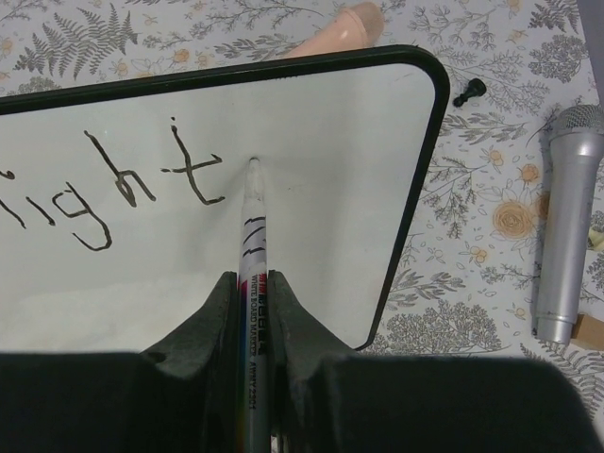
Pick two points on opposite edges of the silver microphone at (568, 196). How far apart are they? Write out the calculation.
Actual span ≈ 23.0 cm
Opposite edges: (543, 339), (585, 105)
Span in the image = √((585 - 543)² + (339 - 105)²) = 238 px
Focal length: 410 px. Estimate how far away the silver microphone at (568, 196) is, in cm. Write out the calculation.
Depth = focal length × actual span / span in the image = 410 × 23.0 / 238 = 39.6 cm
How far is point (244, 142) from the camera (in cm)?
18.3
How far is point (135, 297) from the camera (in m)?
0.277
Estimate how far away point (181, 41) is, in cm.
48.8
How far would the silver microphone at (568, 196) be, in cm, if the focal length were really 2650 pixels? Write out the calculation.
Depth = focal length × actual span / span in the image = 2650 × 23.0 / 238 = 256.1 cm
